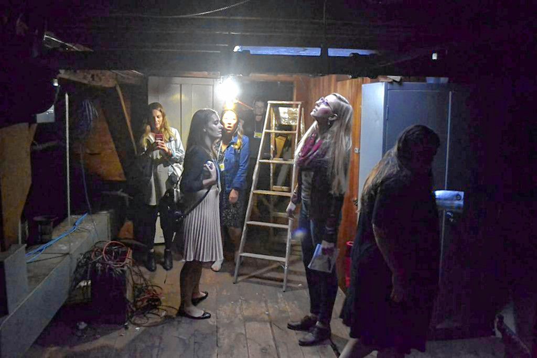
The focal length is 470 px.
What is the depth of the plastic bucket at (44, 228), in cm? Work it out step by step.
Edges: (44, 215), (44, 243)
Real size ≈ 23.0 cm
Size in the image = 243 - 215 = 28 px
Depth = focal length × real size / size in the image = 470 × 23.0 / 28 = 386.1 cm
